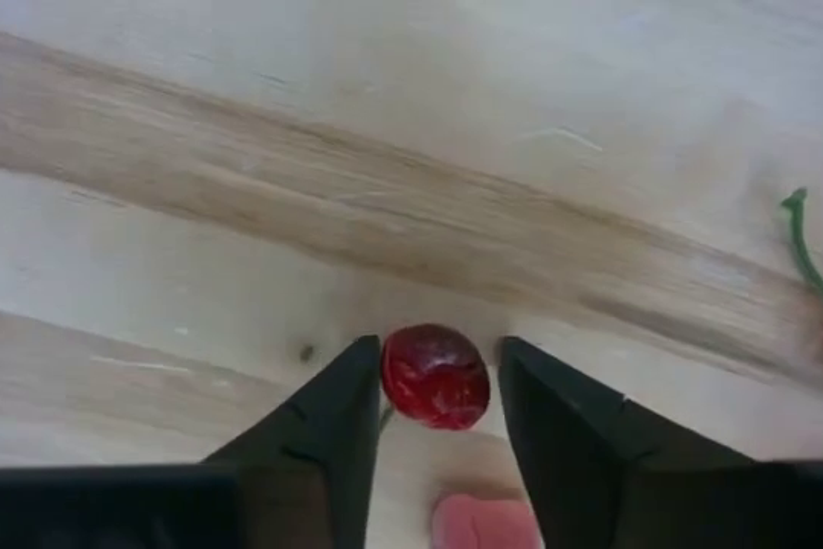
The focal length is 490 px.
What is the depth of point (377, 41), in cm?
8.6
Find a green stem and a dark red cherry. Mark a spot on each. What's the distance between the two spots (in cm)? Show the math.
Green stem: at (819, 281), depth ≈ 10.7 cm
Dark red cherry: at (436, 375), depth ≈ 9.6 cm
Offset in the image plane ≈ 8.7 cm
Depth offset = 10.7 - 9.6 = 1.1 cm
Total distance = sqrt(offset in the image plane^2 + depth offset^2) = sqrt(8.7^2 + 1.1^2) = 8.8 cm
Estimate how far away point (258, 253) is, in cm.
10.0
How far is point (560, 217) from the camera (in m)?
0.10
